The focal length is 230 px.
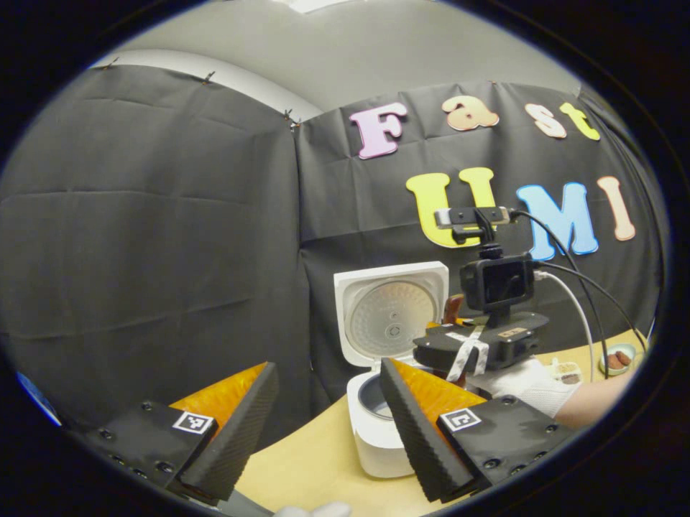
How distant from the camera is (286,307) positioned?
3.241ft

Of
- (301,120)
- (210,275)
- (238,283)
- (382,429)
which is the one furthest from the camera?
(301,120)

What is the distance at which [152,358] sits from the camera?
0.463 metres

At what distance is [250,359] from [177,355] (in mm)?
310

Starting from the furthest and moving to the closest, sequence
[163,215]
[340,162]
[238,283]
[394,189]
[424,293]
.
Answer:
[340,162]
[394,189]
[238,283]
[163,215]
[424,293]

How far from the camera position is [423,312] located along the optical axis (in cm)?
51.0

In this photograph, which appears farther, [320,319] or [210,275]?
[320,319]

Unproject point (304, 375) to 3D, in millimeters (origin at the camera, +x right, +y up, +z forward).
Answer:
(-190, -664, 991)

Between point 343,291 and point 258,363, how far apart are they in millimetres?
641

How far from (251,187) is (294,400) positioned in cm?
117.5

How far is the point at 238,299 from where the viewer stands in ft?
2.617

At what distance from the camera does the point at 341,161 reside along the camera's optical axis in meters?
1.059

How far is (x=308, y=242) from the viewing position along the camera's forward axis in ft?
3.635

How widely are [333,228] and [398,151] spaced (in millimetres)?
516

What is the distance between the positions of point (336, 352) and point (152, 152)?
1.294 meters

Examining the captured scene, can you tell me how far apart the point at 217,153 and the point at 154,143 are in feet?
0.965

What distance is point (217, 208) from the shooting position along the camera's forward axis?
76.1cm

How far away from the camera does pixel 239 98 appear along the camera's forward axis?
83.7 centimetres

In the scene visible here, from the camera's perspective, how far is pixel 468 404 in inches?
2.94

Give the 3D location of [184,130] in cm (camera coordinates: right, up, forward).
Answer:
(-61.5, 58.5, 60.0)

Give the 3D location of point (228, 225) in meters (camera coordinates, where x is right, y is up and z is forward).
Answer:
(-0.449, 0.150, 0.802)

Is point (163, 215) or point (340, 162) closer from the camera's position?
point (163, 215)

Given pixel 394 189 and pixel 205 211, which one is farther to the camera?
pixel 394 189
